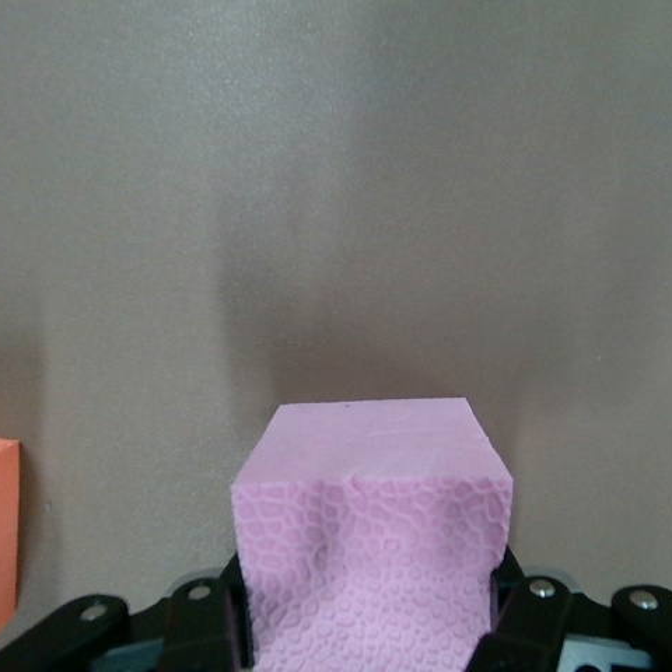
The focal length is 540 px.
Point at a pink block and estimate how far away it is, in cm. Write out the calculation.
Position in the image: (371, 504)
Opposite edges: (237, 535), (507, 535)
Size in the image = 507 - 237 = 270 px
True size ≈ 5.8 cm
Depth = focal length · true size / size in the image = 540 · 5.8 / 270 = 11.6 cm
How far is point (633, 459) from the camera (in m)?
0.188
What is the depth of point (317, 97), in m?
0.158
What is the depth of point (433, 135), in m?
0.162
